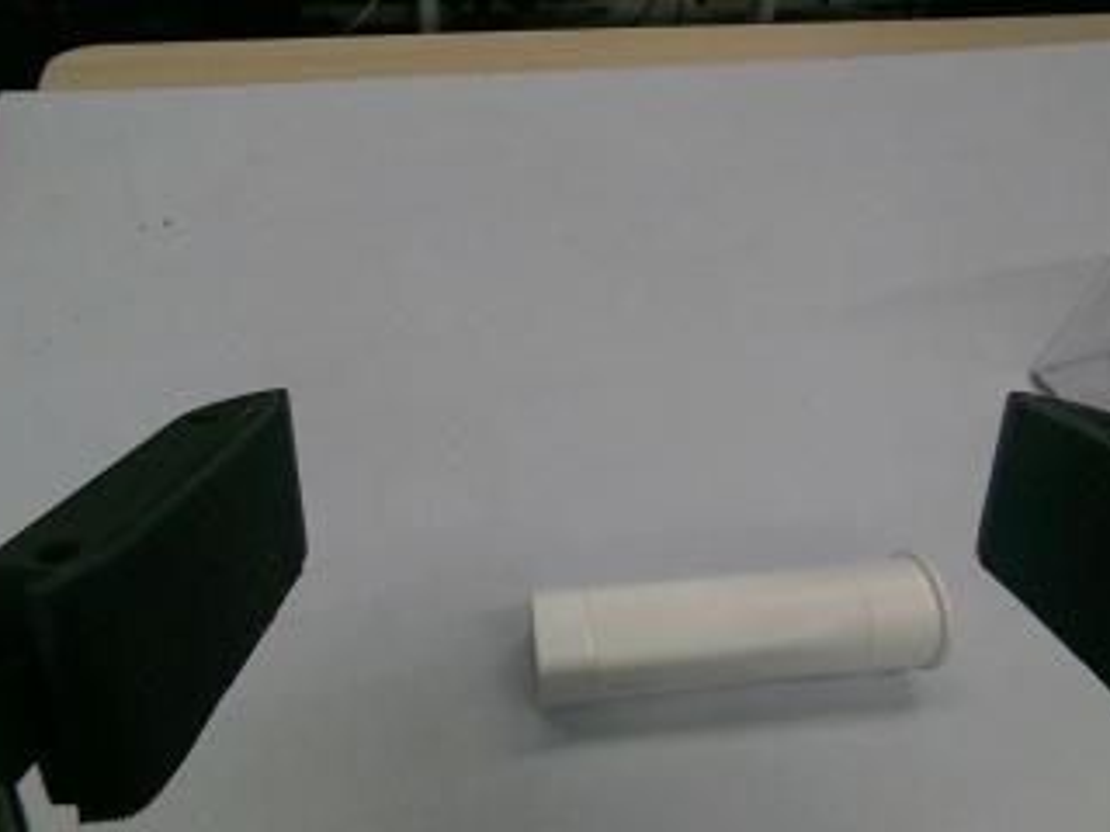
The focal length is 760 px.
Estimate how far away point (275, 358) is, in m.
0.224
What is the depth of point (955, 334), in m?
0.265
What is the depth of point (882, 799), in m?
0.159
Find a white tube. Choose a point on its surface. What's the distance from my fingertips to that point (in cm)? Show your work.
Where the fingertips would meet: pixel (660, 429), depth ≈ 11.2 cm
White tube: pixel (737, 625), depth ≈ 15.8 cm
Forward = object depth - fingertip depth = 15.8 - 11.2 = 4.6 cm
Right of the fingertips ≈ 2.0 cm
Down from the fingertips ≈ 4.2 cm
Straight-line distance = √(forward² + right² + down²) = √(4.6² + 2.0² + 4.2²) = 6.5 cm
